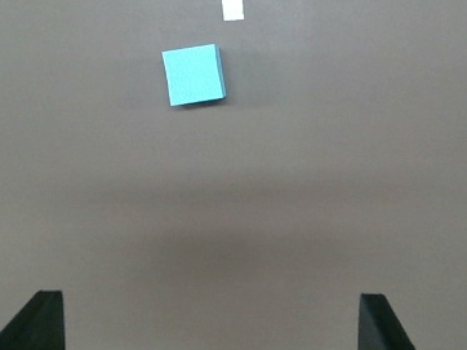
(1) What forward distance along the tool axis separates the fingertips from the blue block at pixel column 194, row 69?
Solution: Still 40 cm.
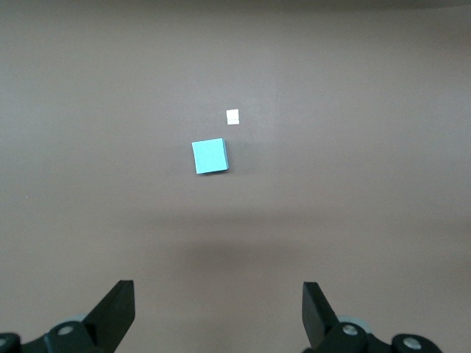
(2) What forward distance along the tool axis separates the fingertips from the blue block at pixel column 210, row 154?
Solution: Still 39 cm.
